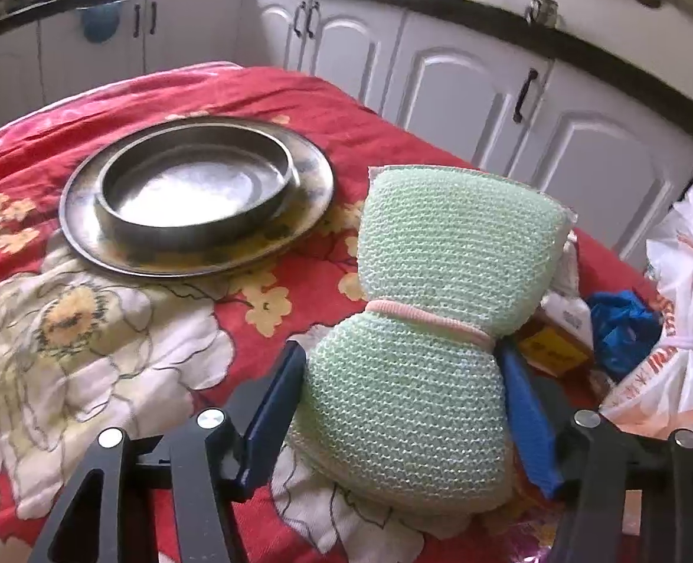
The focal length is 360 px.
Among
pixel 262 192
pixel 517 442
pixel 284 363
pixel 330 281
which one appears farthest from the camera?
pixel 262 192

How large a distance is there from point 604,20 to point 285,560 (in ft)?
4.702

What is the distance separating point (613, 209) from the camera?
0.605 meters

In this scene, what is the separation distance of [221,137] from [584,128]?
68.5 cm

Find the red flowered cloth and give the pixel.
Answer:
(70,333)

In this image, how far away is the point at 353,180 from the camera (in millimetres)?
266

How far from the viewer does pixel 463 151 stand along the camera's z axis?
2.692ft

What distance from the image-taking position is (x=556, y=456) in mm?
63

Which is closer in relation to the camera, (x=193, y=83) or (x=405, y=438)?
(x=405, y=438)

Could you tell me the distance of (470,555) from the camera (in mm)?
106

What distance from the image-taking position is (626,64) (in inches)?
29.82

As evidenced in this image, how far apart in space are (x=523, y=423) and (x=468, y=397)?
19mm

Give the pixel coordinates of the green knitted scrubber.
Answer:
[430,333]

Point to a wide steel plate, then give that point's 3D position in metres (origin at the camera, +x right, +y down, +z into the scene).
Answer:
[311,192], at (-0.024, -0.059, 0.239)

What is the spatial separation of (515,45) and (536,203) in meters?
0.727

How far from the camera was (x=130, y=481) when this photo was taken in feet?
0.202

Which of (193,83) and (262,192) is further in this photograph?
(193,83)

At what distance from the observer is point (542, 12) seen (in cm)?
77.8

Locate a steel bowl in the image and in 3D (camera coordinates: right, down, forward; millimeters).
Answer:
[196,192], at (-108, -61, 238)

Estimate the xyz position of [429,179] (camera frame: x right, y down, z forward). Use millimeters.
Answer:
(31, -39, 133)

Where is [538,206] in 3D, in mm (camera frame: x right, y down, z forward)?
(69, -27, 117)
